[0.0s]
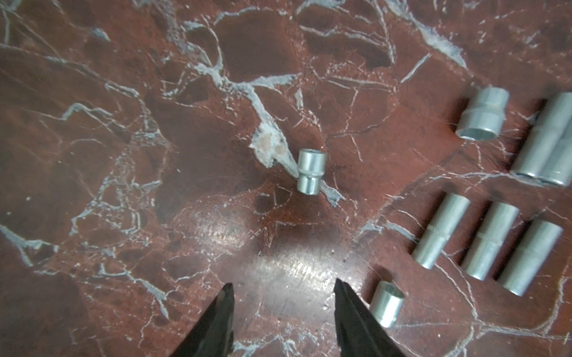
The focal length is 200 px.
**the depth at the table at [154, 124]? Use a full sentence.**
Looking through the camera, the table at [154, 124] is about 11.9cm away.

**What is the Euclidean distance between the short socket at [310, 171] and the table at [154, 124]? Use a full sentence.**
The straight-line distance between the short socket at [310, 171] and the table at [154, 124] is 9.6cm.

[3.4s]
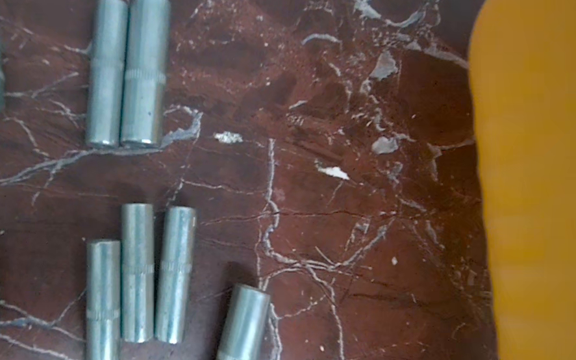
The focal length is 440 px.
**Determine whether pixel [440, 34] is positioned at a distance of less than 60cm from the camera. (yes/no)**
yes

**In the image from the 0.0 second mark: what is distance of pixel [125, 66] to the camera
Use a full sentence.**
The image puts pixel [125, 66] at a depth of 11.4cm.

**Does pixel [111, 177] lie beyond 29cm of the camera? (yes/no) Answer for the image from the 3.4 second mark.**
no

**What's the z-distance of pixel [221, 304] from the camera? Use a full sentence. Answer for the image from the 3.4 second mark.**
From the lens, pixel [221, 304] is about 16.9cm away.

